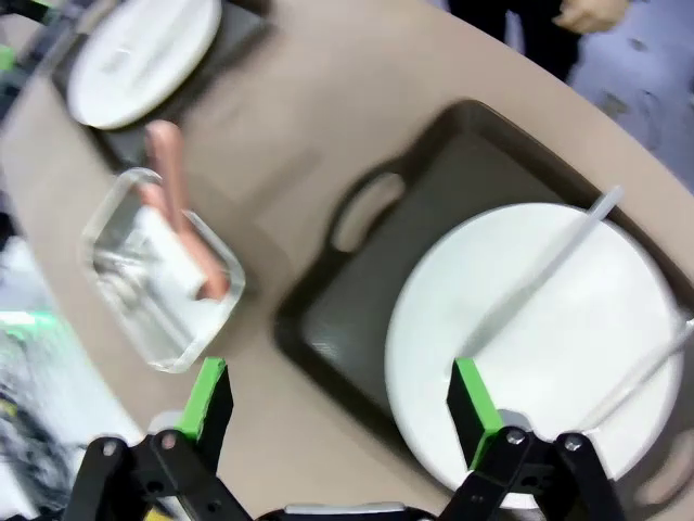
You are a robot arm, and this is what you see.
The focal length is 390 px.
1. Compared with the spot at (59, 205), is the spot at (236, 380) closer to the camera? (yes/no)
Yes
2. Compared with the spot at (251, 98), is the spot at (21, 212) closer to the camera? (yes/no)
No
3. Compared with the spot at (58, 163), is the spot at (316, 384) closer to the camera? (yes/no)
Yes
